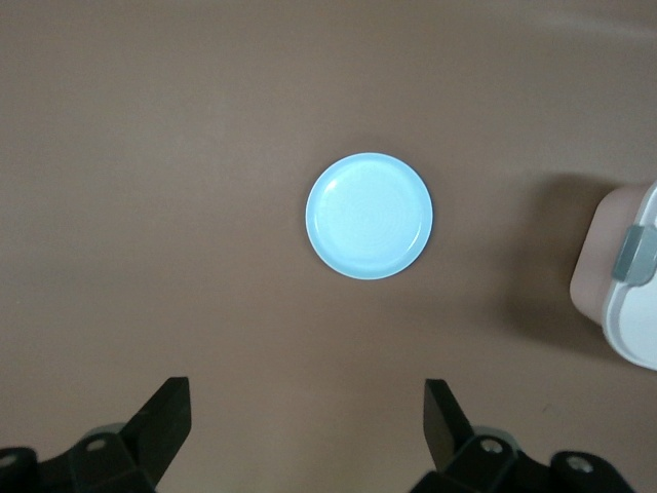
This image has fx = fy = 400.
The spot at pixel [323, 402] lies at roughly 651 millimeters from the camera.
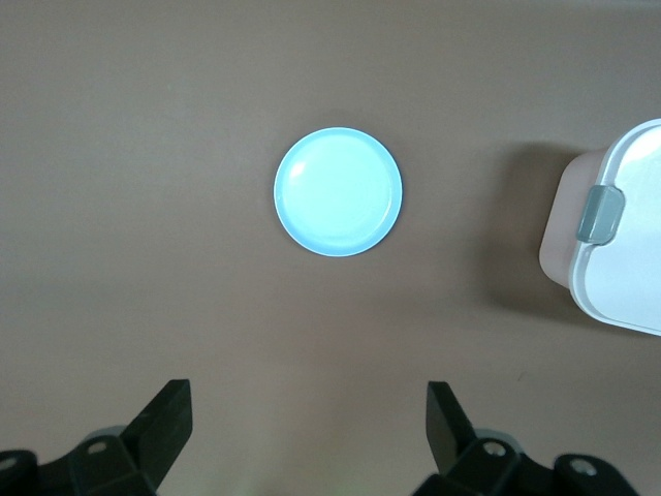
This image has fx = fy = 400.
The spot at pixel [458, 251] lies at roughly 612 millimeters from the camera.
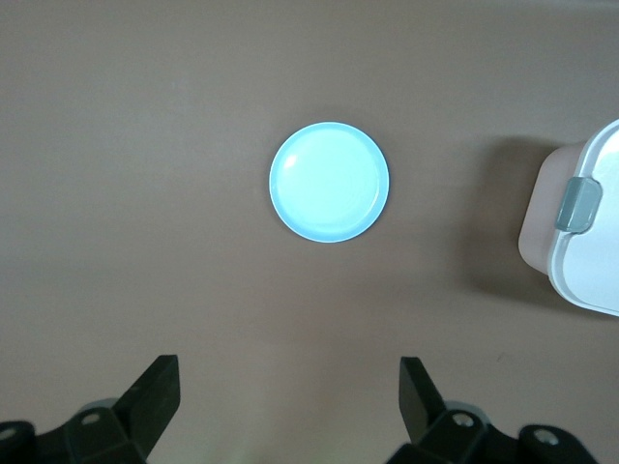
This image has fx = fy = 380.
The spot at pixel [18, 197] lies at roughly 624 millimeters from the camera.
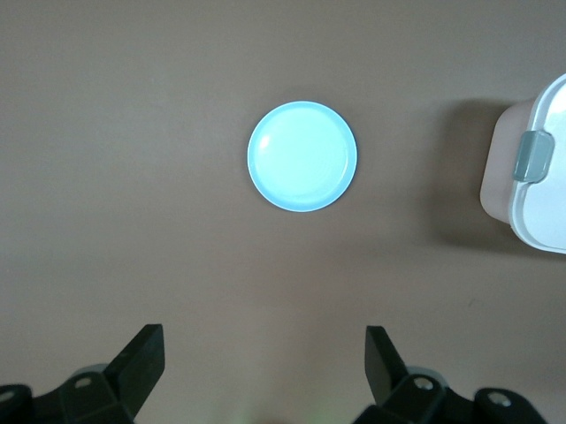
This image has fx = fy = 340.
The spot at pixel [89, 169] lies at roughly 618 millimeters from the camera.
